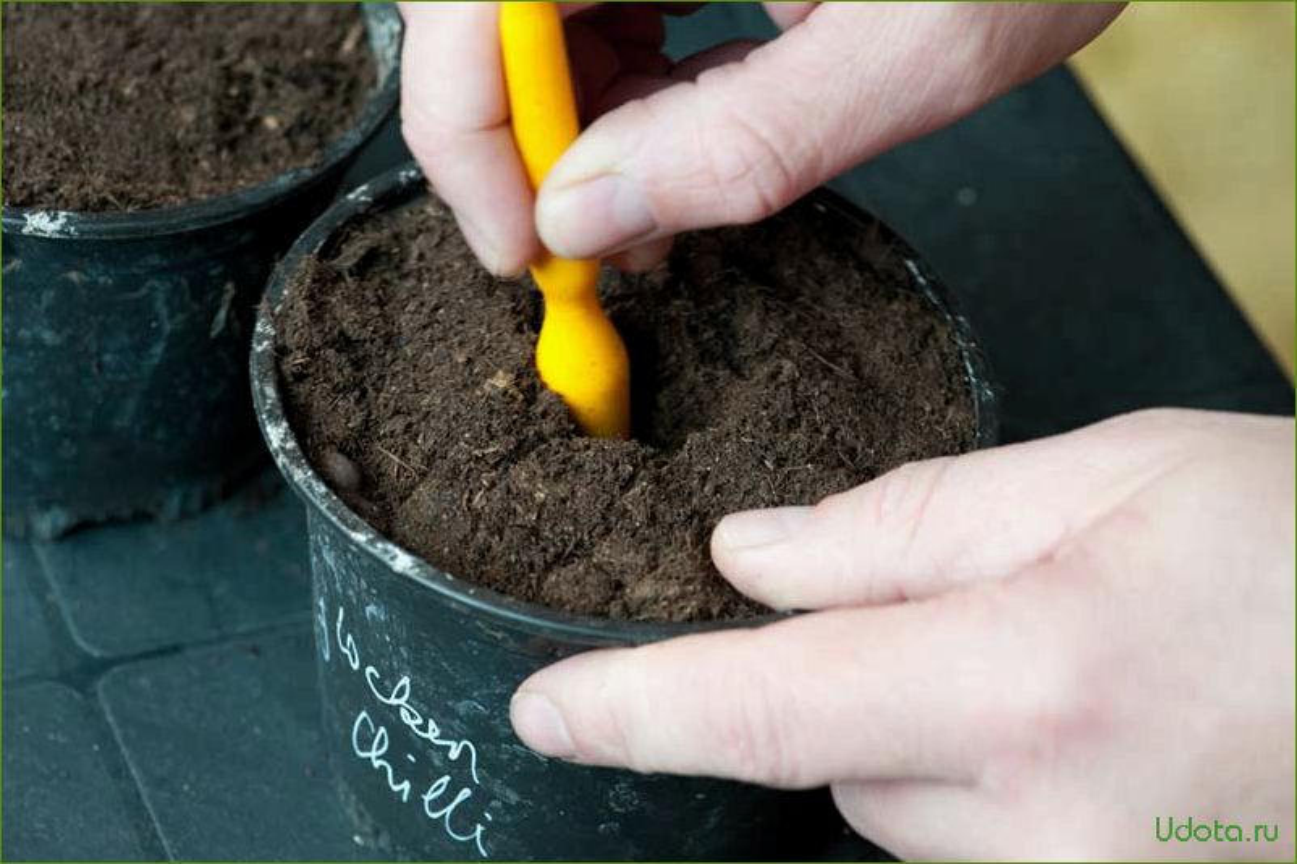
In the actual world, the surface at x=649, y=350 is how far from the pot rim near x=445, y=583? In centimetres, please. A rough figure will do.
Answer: 7
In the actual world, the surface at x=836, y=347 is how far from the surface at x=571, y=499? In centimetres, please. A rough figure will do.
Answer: 6
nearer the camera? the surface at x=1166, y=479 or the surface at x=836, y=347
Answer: surface at x=1166, y=479
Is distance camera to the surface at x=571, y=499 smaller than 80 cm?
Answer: yes
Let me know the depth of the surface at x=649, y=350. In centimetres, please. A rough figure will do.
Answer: 43
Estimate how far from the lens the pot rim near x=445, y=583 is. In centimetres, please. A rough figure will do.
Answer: 37
